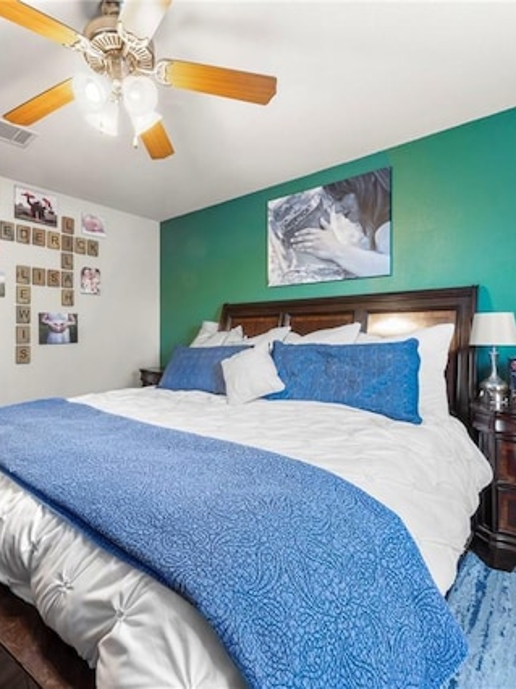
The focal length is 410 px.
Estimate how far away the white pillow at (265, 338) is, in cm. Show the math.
Endpoints: (248, 345), (290, 326)
True size ≈ 34.3 cm
Size in pixels = √((290 - 248)² + (345 - 326)²) = 46 px
Depth = focal length · true size / size in pixels = 410 · 34.3 / 46 = 305.7 cm
